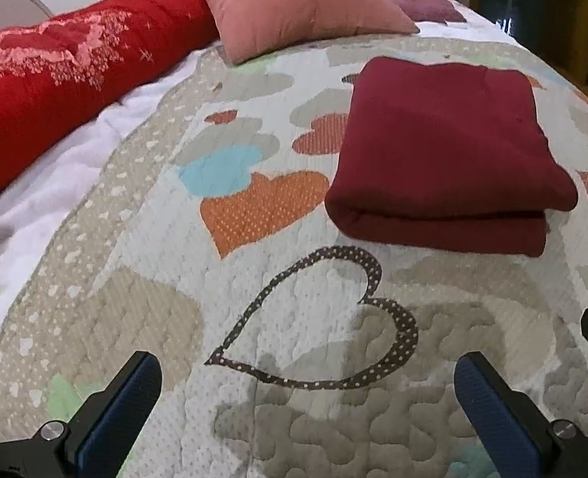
Which has the larger distance to the camera, pixel (161, 30) or pixel (566, 256)? -> Pixel (161, 30).
how far away is the folded maroon garment at (446, 153) from the camera in this shot -> Approx. 21.2 cm.
Distance to pixel (341, 466) exceeds distance to pixel (125, 386) by how much? -> Approx. 6.3 cm.
How much distance separates the camera from pixel (343, 12)? -> Approx. 56.4 cm.
distance from pixel (125, 386) to the folded maroon garment at (446, 153)? -> Approx. 21.9 cm.
